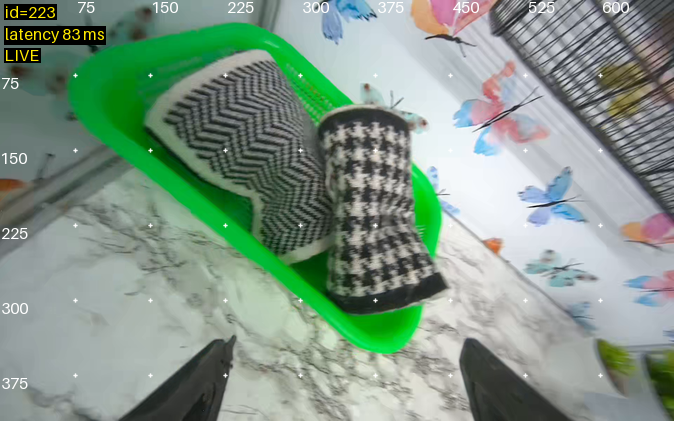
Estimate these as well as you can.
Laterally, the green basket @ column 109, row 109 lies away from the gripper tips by 0.197 m left.
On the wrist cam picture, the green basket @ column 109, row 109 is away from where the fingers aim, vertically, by 0.072 m up.
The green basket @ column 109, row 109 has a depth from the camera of 0.201 m.
